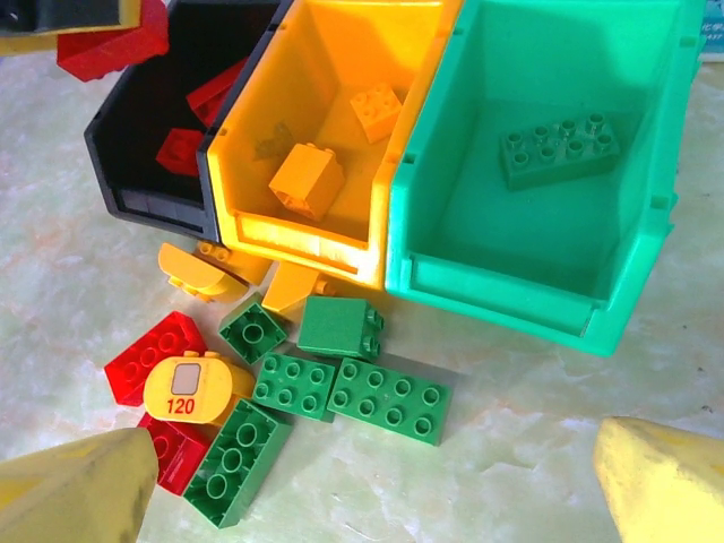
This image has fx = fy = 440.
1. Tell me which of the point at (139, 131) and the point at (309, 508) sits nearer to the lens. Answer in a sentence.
The point at (309, 508) is the nearer one.
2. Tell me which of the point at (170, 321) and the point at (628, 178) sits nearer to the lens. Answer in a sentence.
The point at (628, 178) is the nearer one.
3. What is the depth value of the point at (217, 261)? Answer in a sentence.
Its depth is about 0.312 metres.
